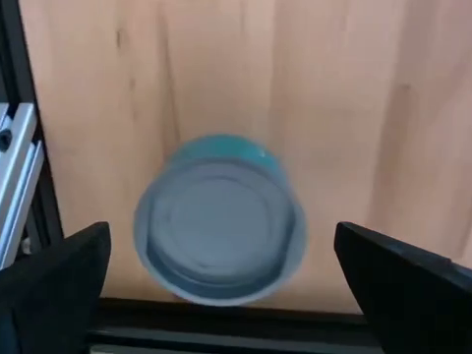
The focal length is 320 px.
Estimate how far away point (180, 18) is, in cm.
12.1
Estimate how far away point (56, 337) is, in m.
0.074
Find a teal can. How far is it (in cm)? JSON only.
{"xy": [220, 226], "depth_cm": 12.0}
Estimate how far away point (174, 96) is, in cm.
13.2
